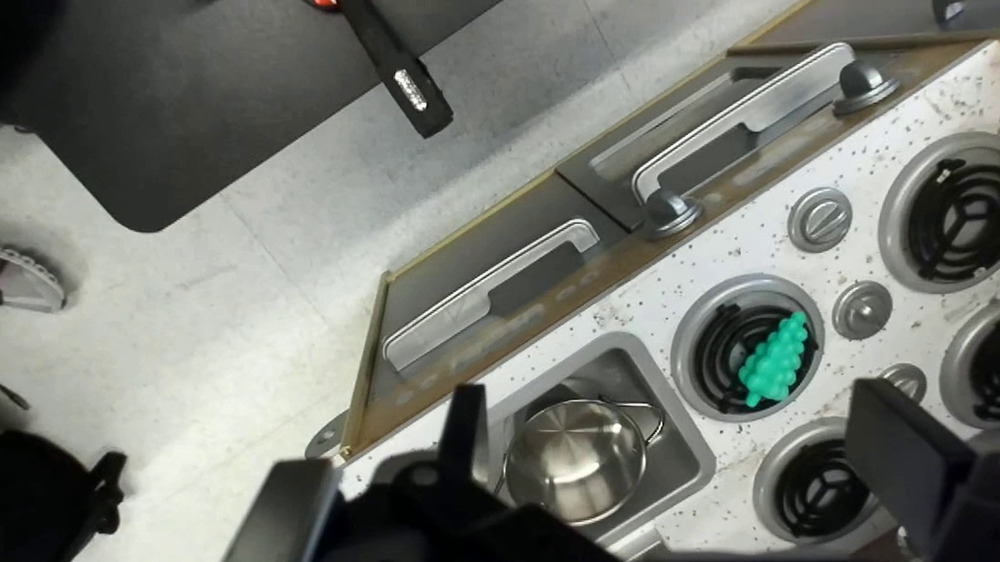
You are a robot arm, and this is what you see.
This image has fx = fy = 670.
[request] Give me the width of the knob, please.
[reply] Approximately 5.1 cm.
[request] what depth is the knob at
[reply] Approximately 54.1 cm.
